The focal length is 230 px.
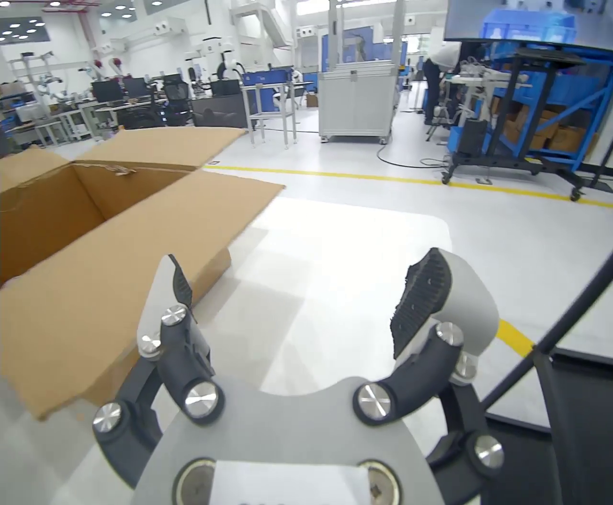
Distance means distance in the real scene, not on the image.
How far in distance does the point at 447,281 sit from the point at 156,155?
38.6 cm

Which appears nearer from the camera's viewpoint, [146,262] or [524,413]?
[146,262]

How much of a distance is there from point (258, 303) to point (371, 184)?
2.104m

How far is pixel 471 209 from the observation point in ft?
5.607

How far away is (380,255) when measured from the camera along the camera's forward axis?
1.199 feet

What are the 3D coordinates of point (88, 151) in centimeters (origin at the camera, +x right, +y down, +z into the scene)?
(-39.0, -17.1, 38.6)

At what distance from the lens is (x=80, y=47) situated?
448.8 centimetres

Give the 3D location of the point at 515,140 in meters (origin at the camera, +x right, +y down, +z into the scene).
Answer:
(2.298, -1.145, 2.298)

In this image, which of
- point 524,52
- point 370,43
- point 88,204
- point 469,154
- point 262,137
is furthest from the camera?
point 262,137

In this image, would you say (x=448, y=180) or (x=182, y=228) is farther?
(x=448, y=180)

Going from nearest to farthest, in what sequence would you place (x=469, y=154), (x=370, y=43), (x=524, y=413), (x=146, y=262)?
(x=146, y=262) < (x=524, y=413) < (x=469, y=154) < (x=370, y=43)

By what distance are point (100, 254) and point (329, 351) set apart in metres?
0.229

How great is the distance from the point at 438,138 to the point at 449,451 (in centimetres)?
407.1

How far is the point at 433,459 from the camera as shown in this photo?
6.4 cm

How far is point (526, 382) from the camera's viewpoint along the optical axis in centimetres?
75.4

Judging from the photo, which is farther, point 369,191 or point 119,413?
point 369,191

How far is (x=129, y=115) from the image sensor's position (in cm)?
401.7

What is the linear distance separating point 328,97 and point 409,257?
343.8 centimetres

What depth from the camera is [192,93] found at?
168.35 inches

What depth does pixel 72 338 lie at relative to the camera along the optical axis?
112 mm

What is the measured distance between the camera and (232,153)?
11.083 ft

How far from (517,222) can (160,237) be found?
2137 millimetres

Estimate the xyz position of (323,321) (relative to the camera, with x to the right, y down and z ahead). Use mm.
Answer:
(25, 94, 281)
